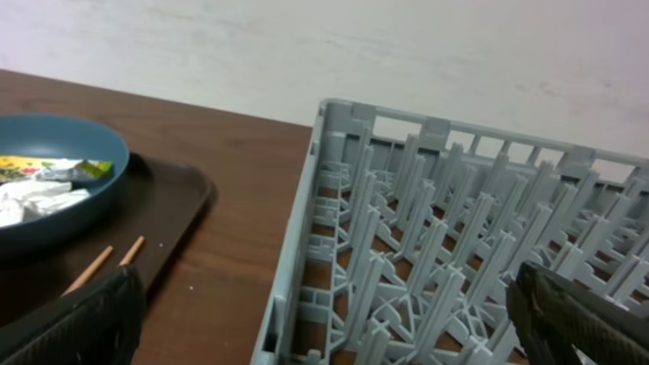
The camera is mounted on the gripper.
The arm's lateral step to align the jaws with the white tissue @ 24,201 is 10in left.
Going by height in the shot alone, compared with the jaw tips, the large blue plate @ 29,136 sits higher.
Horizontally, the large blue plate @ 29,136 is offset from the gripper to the left.
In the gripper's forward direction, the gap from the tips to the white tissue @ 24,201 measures 8in.
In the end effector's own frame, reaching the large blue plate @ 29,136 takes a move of 12in left, 3in down and 12in forward.
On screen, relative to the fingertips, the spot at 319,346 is lower.
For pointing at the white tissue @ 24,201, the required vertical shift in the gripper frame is down.
